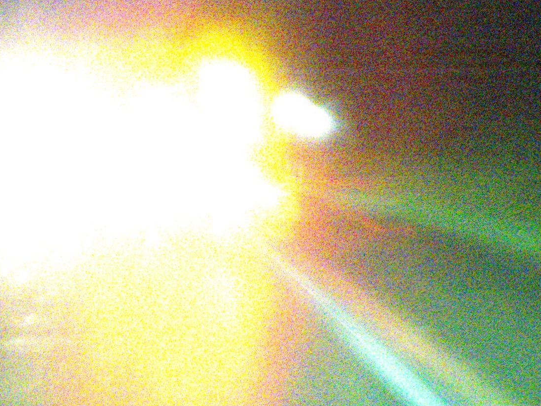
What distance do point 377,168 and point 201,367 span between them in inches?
1719

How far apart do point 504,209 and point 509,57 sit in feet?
49.7

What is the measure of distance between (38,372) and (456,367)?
275 cm

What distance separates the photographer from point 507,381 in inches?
403

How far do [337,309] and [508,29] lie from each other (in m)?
25.8

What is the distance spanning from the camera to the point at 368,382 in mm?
10824

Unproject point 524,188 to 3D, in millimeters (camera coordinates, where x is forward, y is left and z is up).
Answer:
(31073, -4603, 259)

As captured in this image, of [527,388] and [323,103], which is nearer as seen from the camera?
[527,388]

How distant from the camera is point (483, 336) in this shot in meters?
11.7

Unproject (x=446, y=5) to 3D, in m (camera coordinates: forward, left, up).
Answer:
(52.79, -5.43, 6.06)

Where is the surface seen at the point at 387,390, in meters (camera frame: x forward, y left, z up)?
(10.49, -0.71, -1.14)

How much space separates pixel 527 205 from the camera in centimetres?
2872

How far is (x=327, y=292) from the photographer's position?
17.0 metres

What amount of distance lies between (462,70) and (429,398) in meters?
38.1

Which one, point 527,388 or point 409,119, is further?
point 409,119

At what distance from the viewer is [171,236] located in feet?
78.1

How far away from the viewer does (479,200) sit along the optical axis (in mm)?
31402

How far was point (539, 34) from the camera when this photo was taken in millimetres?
40329

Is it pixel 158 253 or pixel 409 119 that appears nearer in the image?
pixel 158 253

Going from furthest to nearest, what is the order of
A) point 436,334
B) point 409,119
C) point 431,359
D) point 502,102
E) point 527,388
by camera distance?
1. point 409,119
2. point 502,102
3. point 436,334
4. point 431,359
5. point 527,388

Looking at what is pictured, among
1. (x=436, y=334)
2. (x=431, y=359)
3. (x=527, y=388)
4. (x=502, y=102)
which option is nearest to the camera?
(x=527, y=388)

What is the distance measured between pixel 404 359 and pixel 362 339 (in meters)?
1.23

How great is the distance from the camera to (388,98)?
54974mm
